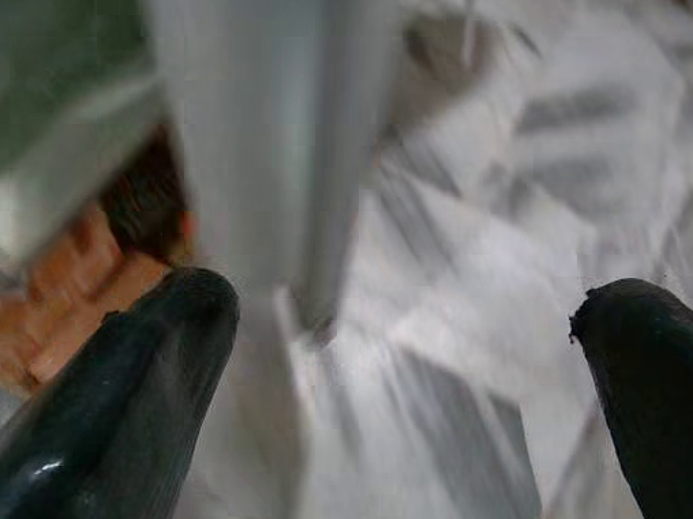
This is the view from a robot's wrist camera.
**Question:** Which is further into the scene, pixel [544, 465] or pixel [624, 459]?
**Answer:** pixel [544, 465]

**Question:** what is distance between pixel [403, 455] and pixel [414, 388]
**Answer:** 10.1 cm

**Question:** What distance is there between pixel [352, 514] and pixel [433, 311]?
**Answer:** 33.4 cm

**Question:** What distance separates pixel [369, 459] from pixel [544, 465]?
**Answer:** 25.9 cm

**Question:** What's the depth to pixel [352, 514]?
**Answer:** 74.0 cm

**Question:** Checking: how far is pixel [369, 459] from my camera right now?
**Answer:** 77.9 cm

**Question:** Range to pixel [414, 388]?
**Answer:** 83.7 cm

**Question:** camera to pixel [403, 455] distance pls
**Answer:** 78.7 cm

